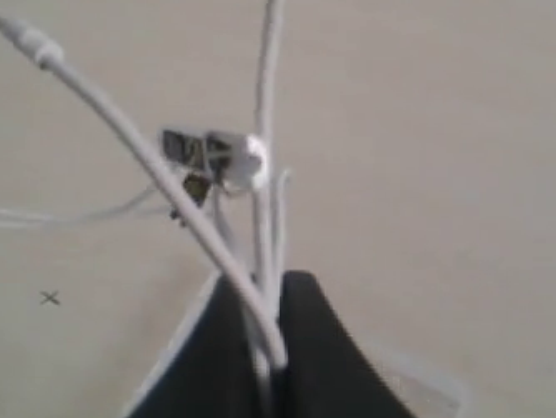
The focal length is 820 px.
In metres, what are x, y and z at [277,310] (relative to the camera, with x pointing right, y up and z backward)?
(0.000, -0.012, -0.105)

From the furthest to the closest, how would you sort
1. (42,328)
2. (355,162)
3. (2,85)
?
(2,85)
(355,162)
(42,328)

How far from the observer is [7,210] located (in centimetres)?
38.7

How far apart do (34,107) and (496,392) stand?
0.26m

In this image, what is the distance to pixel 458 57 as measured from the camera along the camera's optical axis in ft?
1.42

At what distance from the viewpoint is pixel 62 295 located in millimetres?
365

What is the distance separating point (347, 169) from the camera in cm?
39.6

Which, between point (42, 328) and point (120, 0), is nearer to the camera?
point (42, 328)

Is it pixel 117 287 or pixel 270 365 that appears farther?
pixel 117 287

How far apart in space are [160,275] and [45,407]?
0.230 feet

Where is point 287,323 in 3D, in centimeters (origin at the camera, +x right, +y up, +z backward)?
(0.1, -1.4, -10.1)

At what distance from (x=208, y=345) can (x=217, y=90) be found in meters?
0.34

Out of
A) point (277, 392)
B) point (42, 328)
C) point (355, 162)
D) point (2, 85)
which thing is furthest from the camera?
point (2, 85)

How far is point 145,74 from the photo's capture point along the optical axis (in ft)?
1.43

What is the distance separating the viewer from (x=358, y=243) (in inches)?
14.67

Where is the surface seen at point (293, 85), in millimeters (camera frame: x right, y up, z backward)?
(8, 65, -427)

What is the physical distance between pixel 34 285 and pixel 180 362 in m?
0.29

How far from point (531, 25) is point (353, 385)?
39.7cm

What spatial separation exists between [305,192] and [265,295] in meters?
0.28

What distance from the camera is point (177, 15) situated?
0.46m

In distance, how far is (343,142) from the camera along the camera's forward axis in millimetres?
405

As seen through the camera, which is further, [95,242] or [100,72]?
[100,72]

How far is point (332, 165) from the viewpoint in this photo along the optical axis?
0.40 m
